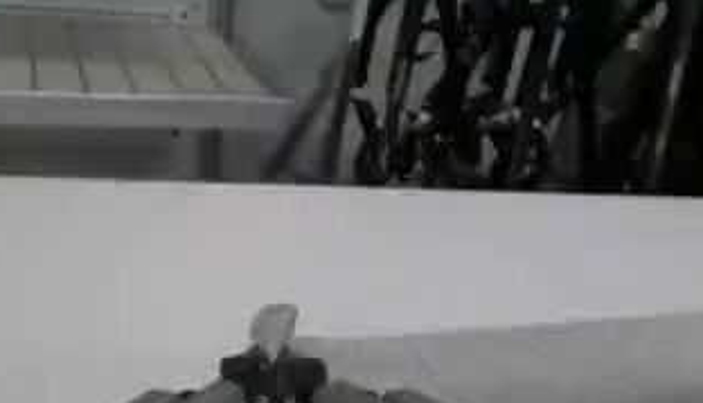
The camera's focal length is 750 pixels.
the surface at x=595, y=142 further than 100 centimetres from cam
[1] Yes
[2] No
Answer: [1] Yes
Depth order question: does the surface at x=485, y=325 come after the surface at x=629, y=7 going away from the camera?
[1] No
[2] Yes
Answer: [1] No
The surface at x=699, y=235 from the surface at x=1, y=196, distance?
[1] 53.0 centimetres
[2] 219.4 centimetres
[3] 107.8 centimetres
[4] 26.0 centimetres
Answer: [1] 53.0 centimetres
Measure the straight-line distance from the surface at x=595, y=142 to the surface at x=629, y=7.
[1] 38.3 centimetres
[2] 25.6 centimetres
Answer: [2] 25.6 centimetres
